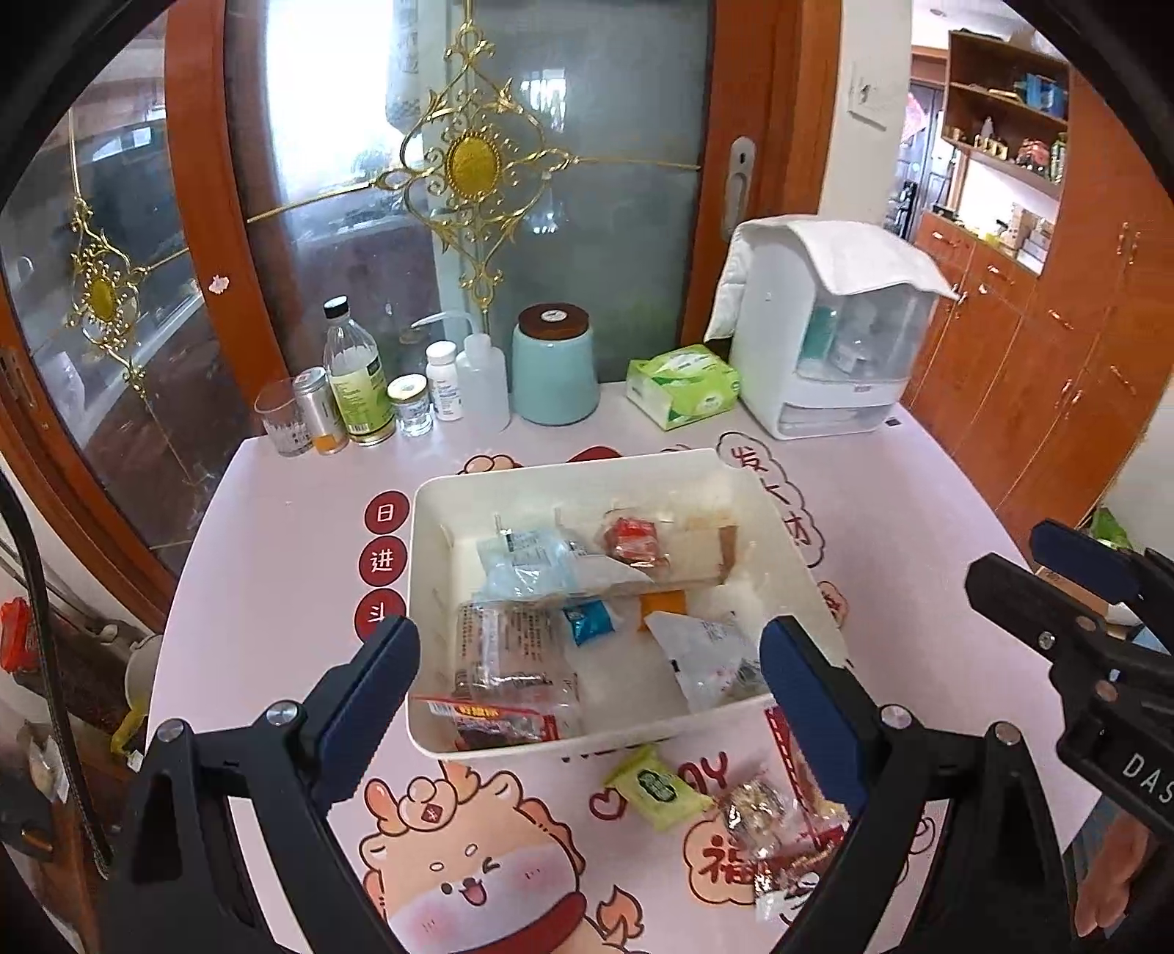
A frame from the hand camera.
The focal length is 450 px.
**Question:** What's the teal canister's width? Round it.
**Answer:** Approx. 4 inches.

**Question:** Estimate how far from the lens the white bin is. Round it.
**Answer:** Approx. 14 inches.

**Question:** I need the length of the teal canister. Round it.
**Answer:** Approx. 6 inches.

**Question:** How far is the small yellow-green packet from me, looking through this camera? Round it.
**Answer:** Approx. 11 inches.

